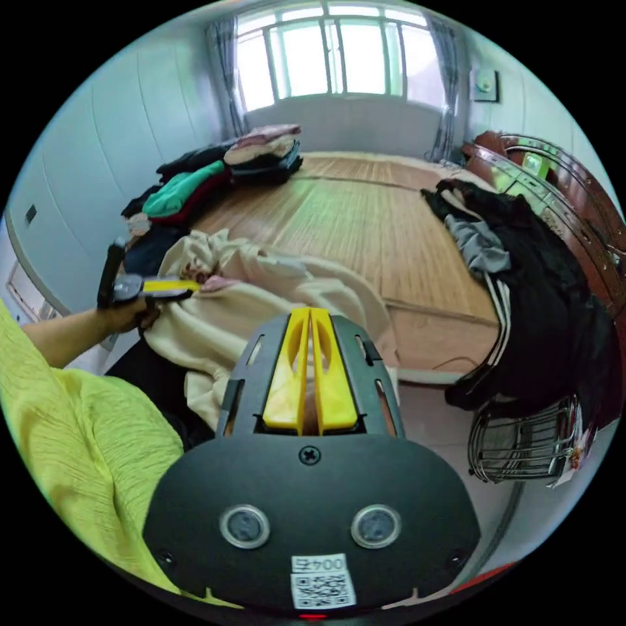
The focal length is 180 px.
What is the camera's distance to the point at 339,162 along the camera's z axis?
92.5 centimetres

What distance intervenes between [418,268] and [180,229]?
0.836m

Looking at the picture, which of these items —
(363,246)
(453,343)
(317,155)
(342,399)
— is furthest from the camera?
(317,155)

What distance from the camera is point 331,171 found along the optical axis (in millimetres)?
810

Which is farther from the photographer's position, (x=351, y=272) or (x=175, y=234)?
(x=175, y=234)

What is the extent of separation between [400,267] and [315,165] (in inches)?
38.68

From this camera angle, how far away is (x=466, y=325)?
12.52 inches

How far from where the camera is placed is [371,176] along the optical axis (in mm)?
747

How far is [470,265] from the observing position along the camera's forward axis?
1.200 ft

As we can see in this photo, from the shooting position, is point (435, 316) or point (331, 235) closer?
point (435, 316)

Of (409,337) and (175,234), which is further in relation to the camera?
(175,234)

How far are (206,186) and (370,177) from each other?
2.619ft

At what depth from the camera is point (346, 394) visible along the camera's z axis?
0.068 meters

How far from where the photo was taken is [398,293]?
34.7 centimetres

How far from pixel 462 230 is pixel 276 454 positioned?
27.61 inches

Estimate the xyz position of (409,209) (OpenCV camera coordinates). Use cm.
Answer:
(36.5, -39.4, 54.4)

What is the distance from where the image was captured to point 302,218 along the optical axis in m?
0.531

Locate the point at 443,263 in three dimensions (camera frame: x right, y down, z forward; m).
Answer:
(0.352, -0.143, 0.395)

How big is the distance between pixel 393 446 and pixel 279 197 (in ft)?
2.672

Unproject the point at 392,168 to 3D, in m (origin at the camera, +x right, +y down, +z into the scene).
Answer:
(0.514, -0.928, 0.851)

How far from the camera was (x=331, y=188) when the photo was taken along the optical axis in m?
0.657

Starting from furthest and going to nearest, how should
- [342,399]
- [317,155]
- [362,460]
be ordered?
[317,155] > [342,399] > [362,460]

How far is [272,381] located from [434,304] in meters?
0.383
